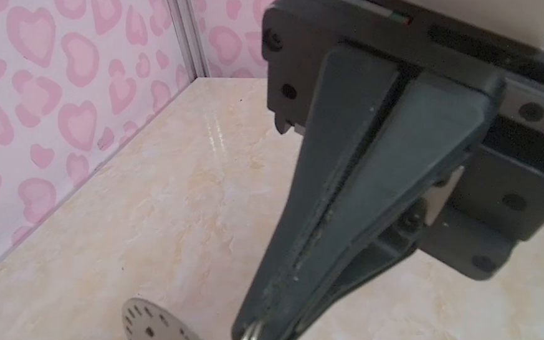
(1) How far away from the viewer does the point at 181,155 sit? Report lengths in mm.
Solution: Close to 612 mm.
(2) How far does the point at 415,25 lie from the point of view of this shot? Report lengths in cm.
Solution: Roughly 12.4 cm from the viewpoint.
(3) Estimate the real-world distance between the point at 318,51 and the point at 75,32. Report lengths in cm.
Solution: About 58.8 cm.
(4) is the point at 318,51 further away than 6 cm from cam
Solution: yep
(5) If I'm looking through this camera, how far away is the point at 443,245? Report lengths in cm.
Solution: Roughly 14.7 cm from the viewpoint.
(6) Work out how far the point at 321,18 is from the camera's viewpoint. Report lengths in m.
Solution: Looks like 0.128 m.
